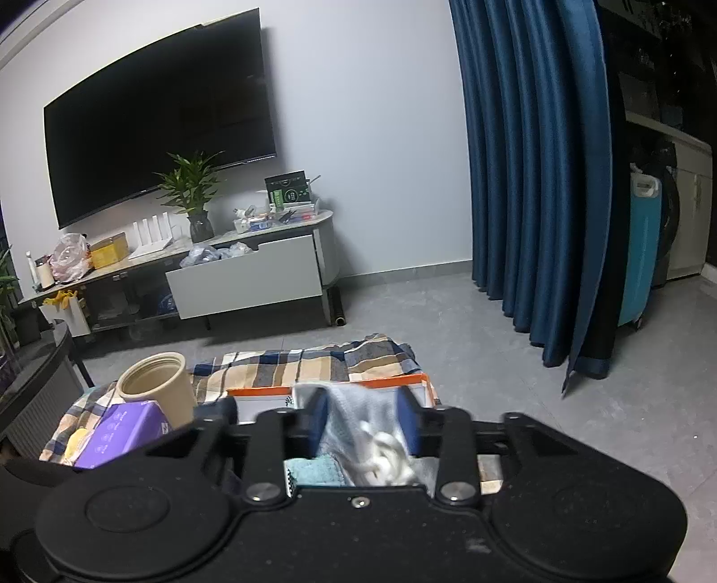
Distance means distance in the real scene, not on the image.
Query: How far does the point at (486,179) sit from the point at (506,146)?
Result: 0.20m
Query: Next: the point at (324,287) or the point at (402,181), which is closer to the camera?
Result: The point at (324,287)
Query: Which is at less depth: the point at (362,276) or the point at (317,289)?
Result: The point at (317,289)
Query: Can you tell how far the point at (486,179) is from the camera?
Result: 1.30m
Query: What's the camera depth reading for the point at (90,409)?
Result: 0.38m
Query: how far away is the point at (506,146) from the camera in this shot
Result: 1.11m
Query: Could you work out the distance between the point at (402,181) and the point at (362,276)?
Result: 0.52m
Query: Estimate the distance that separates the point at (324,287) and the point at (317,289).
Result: 0.04m
